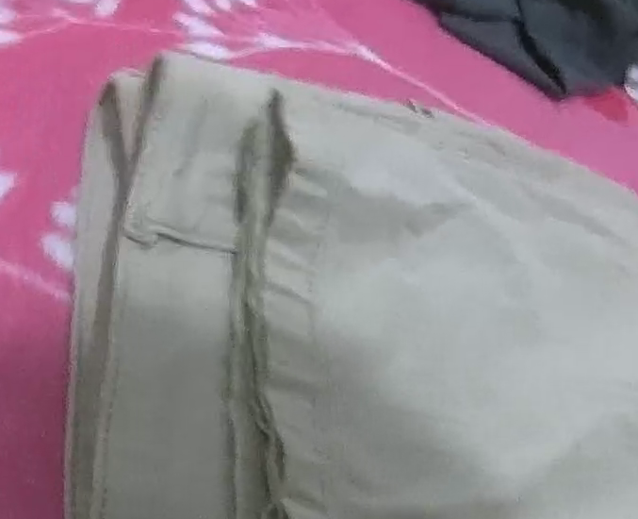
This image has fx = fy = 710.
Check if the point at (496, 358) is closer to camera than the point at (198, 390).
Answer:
Nope
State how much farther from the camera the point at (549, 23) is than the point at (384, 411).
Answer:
~246 millimetres
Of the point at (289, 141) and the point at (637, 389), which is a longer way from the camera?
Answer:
The point at (637, 389)
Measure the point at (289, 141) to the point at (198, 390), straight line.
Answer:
~77 millimetres
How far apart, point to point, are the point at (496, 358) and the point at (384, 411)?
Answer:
~56 millimetres
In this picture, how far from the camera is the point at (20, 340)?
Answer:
~193 millimetres
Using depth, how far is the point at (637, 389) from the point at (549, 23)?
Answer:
~280 millimetres
